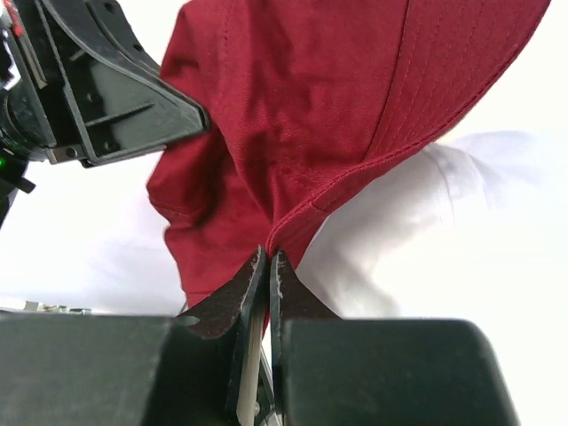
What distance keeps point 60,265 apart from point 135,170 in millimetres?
264

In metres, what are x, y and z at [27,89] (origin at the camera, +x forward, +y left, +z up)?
(0.204, 0.153, 0.077)

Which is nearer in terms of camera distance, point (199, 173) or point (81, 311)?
point (199, 173)

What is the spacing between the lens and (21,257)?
0.677 m

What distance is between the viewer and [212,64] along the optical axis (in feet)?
0.595

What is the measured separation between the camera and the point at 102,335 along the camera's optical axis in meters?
0.032

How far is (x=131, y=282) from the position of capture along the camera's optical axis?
0.811 m

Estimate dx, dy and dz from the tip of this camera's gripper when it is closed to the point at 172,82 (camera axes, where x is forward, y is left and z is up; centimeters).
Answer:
(4.5, 5.7, 9.3)

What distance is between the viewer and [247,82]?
17.3cm

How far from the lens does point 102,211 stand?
0.686 meters

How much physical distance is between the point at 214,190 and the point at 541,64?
1.184ft

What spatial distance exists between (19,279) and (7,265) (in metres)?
0.041

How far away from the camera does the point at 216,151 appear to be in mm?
204

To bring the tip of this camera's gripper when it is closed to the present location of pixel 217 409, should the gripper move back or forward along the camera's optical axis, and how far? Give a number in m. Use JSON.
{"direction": "back", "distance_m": 0.094}

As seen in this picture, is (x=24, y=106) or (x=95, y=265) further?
(x=95, y=265)

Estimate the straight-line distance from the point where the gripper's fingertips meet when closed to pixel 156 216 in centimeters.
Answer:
64.7

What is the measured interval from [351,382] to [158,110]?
0.198 m

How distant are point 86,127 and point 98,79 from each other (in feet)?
0.096

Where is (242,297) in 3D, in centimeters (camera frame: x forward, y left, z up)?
(9.0, 1.1, -2.1)

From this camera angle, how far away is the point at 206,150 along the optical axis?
200 millimetres

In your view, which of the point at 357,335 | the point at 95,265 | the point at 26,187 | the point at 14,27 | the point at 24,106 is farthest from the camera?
the point at 95,265

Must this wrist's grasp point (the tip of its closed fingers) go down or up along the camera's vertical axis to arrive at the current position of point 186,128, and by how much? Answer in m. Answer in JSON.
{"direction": "up", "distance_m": 0.066}

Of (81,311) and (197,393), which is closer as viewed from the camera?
(197,393)

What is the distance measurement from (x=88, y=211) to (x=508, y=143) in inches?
27.37

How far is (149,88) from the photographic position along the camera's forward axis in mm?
194

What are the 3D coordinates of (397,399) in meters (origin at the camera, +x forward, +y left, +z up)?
(0.029, -0.009, -0.015)

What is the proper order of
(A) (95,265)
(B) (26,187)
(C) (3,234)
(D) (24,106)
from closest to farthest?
(D) (24,106), (B) (26,187), (C) (3,234), (A) (95,265)
